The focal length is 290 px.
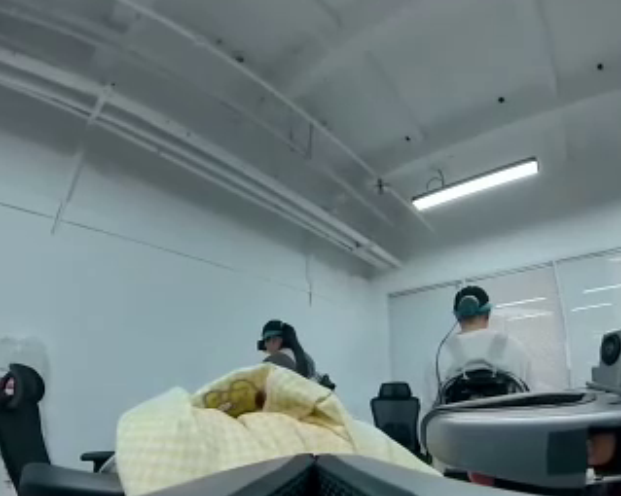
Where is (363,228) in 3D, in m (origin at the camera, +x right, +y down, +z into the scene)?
(0.689, -0.265, 3.890)

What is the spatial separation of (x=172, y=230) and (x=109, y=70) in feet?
4.638

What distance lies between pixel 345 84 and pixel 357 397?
3365 mm

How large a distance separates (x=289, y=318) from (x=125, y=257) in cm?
156.8

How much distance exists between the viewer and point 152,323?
182.0 cm

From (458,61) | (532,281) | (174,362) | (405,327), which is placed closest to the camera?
(174,362)

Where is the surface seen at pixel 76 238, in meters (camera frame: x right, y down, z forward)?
(-1.494, -0.123, 1.621)

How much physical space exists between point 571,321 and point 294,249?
3.025 meters

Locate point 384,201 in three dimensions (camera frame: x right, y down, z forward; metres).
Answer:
(0.981, -0.639, 3.933)

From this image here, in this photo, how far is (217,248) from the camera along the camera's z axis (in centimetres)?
243.6

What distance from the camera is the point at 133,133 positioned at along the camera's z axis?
1751mm

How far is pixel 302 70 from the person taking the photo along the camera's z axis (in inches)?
93.32

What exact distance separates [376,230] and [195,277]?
2651 millimetres

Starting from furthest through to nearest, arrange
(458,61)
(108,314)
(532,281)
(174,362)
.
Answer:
(532,281), (458,61), (174,362), (108,314)

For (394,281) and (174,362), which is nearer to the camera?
(174,362)

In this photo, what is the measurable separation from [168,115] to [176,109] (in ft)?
0.354

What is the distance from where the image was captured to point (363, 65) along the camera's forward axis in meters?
2.409

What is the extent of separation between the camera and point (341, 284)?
3606 millimetres

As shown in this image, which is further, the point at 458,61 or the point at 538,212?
the point at 538,212

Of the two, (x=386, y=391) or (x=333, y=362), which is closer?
(x=386, y=391)

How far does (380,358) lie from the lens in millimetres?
3619

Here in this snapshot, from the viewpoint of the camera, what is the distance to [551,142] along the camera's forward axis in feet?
8.856

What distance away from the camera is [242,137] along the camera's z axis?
2.894 metres
